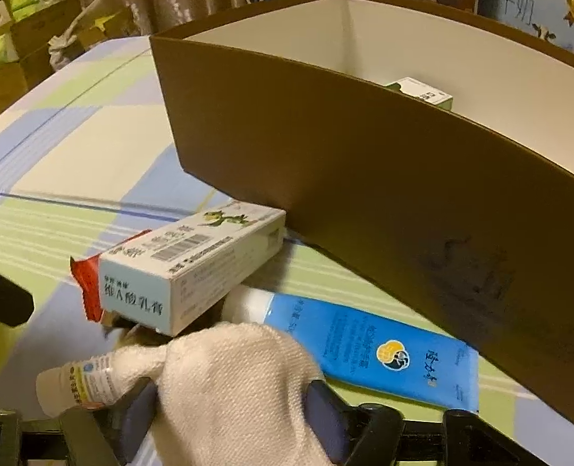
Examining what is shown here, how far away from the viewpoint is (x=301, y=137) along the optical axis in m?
0.20

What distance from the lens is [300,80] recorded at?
182 millimetres

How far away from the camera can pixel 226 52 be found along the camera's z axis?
20.3 centimetres

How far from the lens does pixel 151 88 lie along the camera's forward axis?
0.46 metres

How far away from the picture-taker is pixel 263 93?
204mm

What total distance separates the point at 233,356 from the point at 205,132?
0.586 feet

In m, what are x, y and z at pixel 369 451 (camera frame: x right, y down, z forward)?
(0.018, 0.043, 0.070)

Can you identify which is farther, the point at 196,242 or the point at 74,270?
the point at 74,270

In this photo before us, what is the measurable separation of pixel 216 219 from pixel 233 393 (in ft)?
0.35

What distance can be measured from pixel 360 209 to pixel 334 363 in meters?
0.08

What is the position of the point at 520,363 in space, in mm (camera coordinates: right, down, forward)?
(125, 61, 174)

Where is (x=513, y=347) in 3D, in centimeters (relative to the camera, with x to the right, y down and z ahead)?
(11.8, 5.3, 17.5)

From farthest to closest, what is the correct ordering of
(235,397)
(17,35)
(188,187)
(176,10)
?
(176,10) → (17,35) → (188,187) → (235,397)

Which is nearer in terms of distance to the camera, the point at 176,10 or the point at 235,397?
the point at 235,397

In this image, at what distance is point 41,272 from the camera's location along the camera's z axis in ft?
0.81

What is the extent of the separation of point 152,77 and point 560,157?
489 mm

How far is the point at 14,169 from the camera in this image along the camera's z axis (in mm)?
354

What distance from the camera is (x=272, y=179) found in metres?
0.25

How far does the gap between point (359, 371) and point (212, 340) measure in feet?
0.27

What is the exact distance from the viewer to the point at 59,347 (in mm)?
201

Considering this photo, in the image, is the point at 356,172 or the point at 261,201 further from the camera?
the point at 261,201

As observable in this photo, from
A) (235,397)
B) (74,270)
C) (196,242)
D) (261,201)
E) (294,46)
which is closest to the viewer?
(235,397)

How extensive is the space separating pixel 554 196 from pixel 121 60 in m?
0.63
